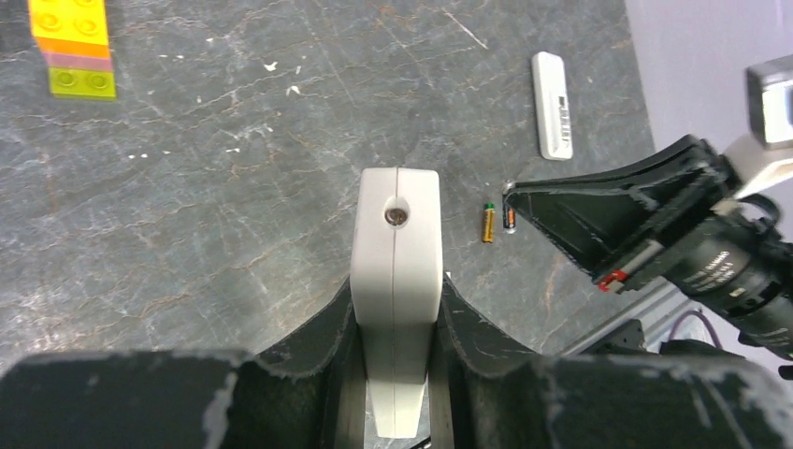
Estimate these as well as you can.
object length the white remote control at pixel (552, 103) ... 13 cm
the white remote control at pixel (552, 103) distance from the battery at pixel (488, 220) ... 18 cm
